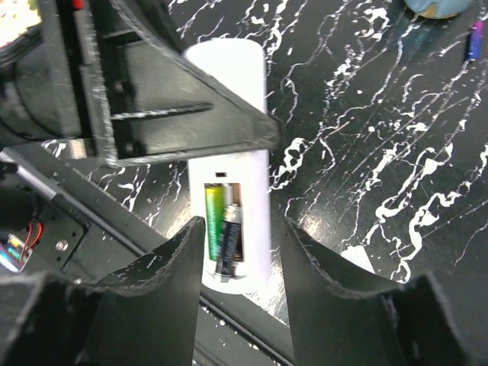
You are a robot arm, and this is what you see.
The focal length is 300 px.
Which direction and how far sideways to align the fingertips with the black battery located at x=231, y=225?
0.3 inches left
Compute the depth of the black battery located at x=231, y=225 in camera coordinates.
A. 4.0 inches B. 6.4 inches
B
